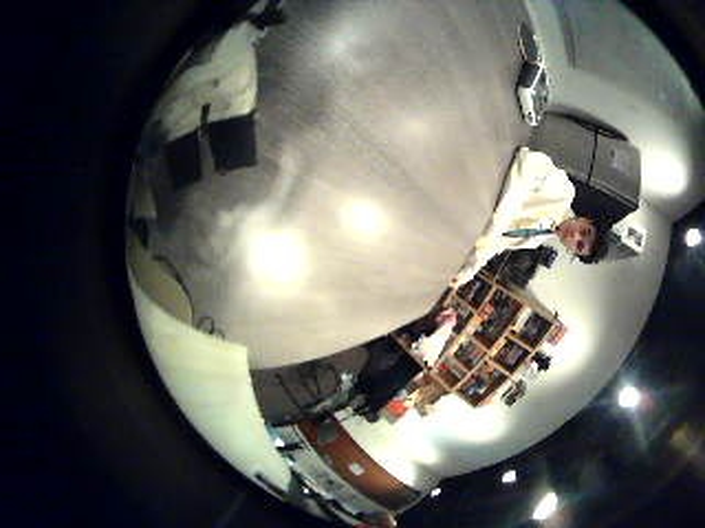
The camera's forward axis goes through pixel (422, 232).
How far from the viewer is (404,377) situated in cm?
173.4

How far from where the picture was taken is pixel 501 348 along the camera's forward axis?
152.8 cm

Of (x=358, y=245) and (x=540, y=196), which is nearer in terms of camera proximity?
(x=358, y=245)

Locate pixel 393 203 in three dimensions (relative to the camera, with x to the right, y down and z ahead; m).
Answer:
(-0.038, -0.037, 0.208)

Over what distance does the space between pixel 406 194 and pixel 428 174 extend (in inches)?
1.80

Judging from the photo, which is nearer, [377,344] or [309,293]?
[309,293]

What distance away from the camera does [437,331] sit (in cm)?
125.4

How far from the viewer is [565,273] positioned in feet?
4.914

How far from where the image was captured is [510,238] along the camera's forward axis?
764 mm

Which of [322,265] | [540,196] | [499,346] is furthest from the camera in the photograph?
[499,346]

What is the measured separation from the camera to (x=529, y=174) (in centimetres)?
42.5

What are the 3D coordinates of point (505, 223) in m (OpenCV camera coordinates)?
(0.274, -0.031, 0.511)

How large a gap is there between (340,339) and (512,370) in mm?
2065

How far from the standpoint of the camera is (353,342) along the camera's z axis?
0.282m

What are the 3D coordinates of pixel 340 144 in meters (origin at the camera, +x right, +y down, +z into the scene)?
(-0.075, -0.081, 0.130)

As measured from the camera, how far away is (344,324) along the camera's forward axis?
0.789 feet

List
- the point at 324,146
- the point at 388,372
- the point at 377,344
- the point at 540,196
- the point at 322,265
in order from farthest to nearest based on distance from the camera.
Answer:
the point at 388,372 > the point at 377,344 > the point at 540,196 > the point at 322,265 > the point at 324,146

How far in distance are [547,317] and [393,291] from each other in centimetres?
177.1

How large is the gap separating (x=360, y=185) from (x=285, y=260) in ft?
0.362

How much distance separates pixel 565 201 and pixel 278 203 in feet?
2.658

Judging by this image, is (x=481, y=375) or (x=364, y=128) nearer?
(x=364, y=128)

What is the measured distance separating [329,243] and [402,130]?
14.9 centimetres

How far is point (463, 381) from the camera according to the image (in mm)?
1534
